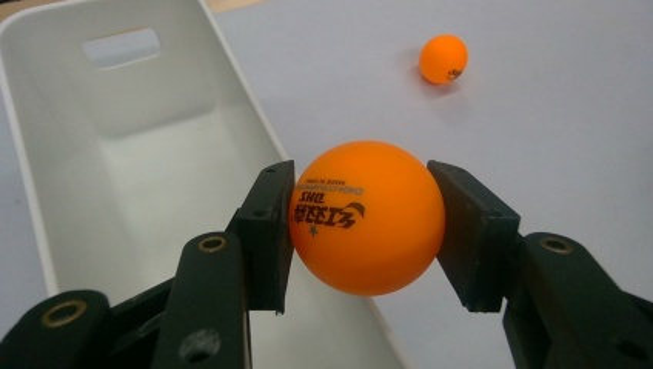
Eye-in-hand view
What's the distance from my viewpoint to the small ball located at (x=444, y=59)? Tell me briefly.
Maybe 10.9 inches.
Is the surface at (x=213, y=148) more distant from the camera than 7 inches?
yes
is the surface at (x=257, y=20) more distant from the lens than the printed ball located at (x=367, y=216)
yes
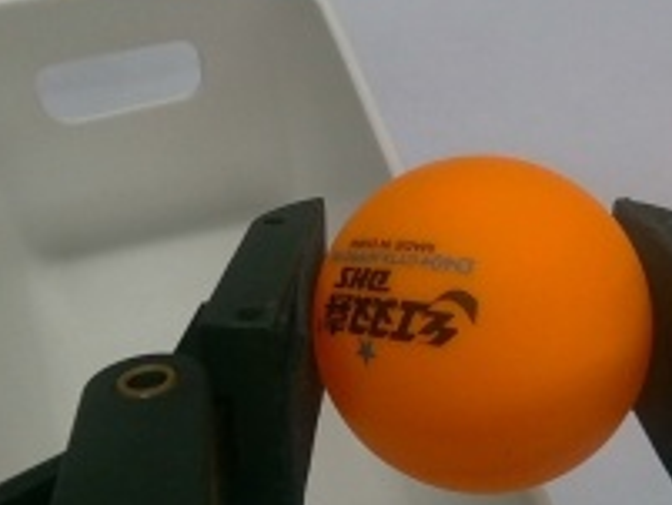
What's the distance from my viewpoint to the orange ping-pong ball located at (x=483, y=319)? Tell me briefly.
Maybe 3.1 inches.
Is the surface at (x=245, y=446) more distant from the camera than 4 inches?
no
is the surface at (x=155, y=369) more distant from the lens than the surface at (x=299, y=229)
no
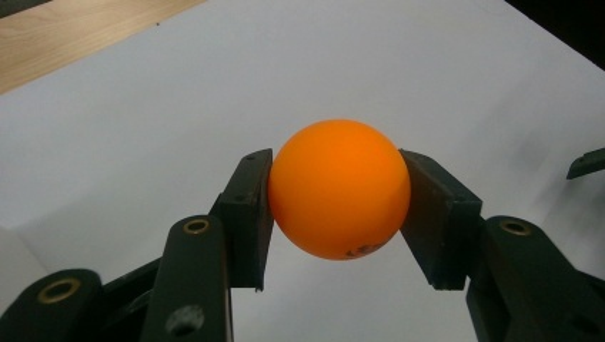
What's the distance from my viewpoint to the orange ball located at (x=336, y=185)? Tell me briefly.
Maybe 3.1 inches.
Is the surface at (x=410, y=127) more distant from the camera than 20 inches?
no
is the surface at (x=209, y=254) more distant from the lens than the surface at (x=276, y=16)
no
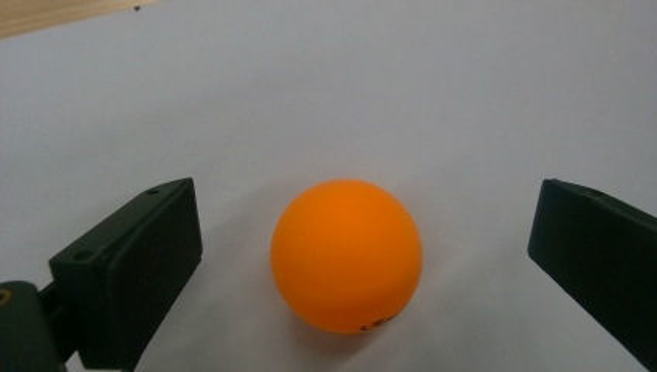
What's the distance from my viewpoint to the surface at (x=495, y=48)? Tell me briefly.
Maybe 6.9 inches.
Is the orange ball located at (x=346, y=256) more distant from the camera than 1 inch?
yes
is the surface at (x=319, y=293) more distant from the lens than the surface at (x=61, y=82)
no
